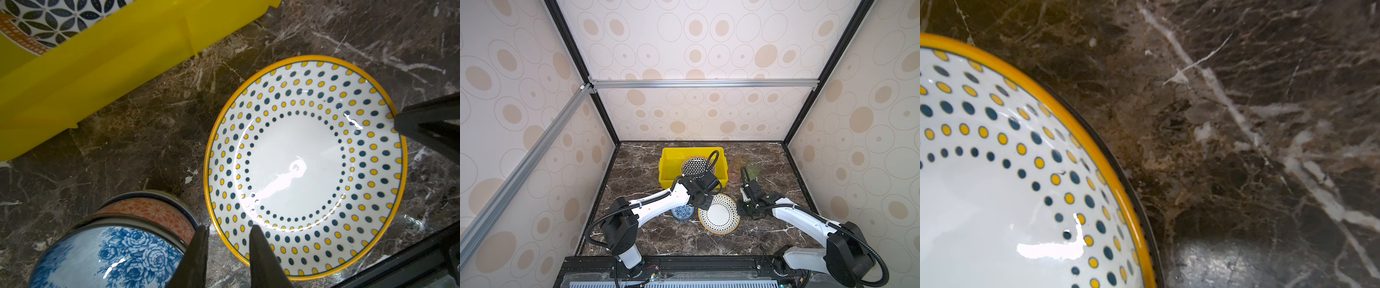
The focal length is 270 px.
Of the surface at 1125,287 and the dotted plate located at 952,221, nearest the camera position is the surface at 1125,287.
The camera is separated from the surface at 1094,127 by 14.0 cm.
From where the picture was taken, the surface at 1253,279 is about 13.1 cm away.
